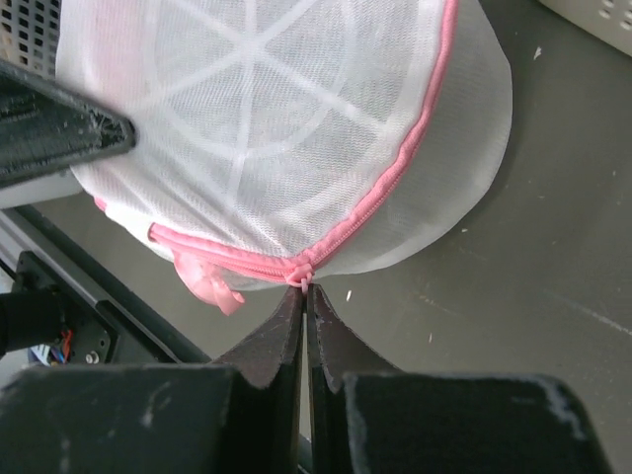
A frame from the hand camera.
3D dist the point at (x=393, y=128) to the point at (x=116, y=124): 4.4 inches
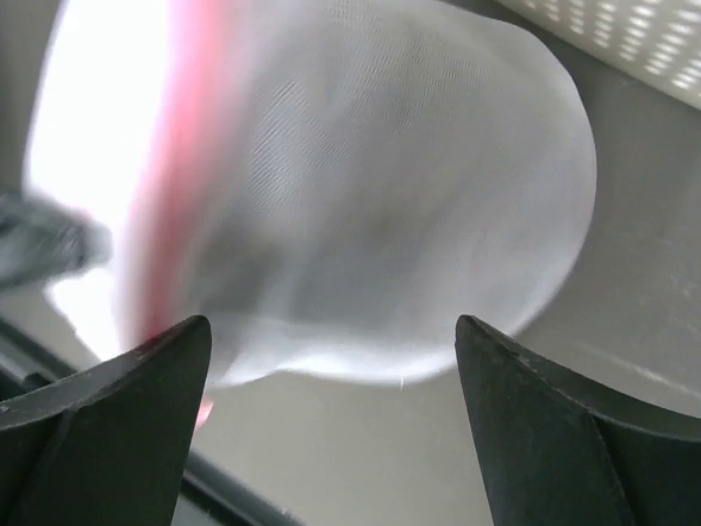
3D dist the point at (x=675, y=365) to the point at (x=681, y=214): 2.6 inches
